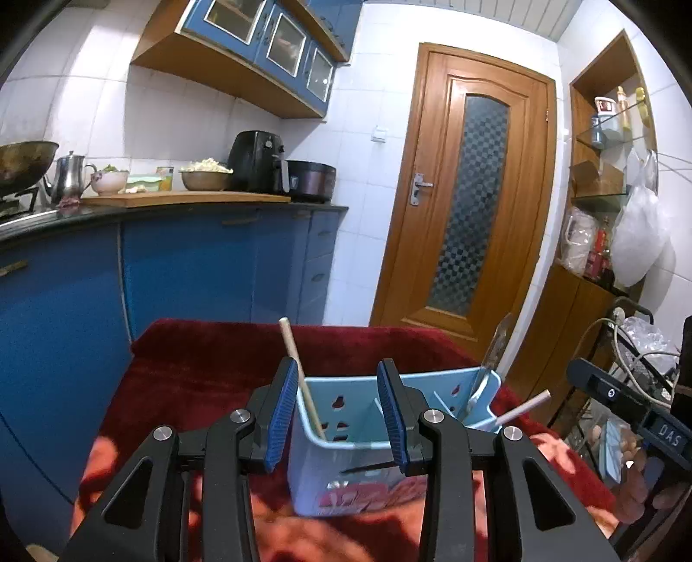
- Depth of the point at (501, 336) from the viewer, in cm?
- 22.6 centimetres.
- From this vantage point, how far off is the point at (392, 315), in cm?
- 156.0 centimetres.
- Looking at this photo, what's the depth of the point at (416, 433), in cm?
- 7.2 centimetres.
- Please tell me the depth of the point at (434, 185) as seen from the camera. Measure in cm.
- 127.6 centimetres.
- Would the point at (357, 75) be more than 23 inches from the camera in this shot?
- Yes.
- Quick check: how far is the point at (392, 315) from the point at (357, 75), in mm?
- 1489 millimetres.
